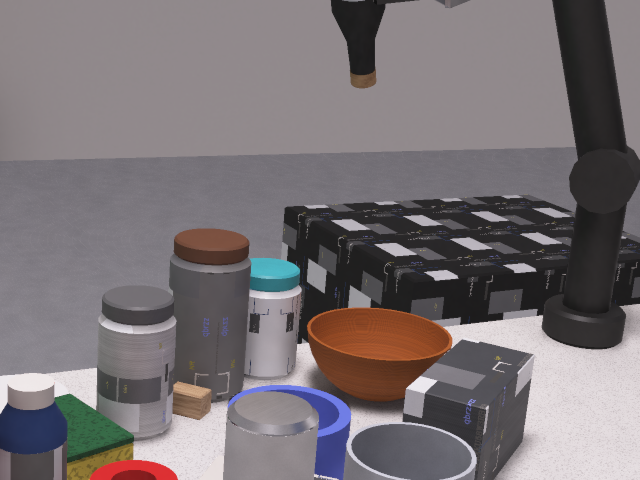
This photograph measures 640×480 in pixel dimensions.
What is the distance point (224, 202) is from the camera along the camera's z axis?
187.83 inches

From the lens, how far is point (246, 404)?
24.18 inches

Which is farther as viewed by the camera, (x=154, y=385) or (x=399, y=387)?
(x=399, y=387)

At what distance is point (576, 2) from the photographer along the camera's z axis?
3.496 feet

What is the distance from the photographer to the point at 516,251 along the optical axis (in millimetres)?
2050

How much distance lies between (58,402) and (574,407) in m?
0.46

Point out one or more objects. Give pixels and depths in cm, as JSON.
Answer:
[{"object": "bowl", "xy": [375, 342], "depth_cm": 102.9}, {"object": "jar", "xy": [272, 319], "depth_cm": 96.1}]

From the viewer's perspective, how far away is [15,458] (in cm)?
69.2

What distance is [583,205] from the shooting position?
109.8 centimetres

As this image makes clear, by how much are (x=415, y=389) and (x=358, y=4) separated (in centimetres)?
51.3

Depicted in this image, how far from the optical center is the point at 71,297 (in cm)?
342.2

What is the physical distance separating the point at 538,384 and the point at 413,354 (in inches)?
4.93

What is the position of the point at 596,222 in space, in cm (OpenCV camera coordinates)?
(28.7, -1.8, 110.8)

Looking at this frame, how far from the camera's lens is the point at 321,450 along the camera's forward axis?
0.78 metres

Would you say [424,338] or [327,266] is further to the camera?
[327,266]

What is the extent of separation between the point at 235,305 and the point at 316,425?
311 millimetres

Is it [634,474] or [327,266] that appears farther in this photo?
[327,266]

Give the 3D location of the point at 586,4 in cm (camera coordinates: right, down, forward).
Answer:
(26.6, -23.5, 106.4)
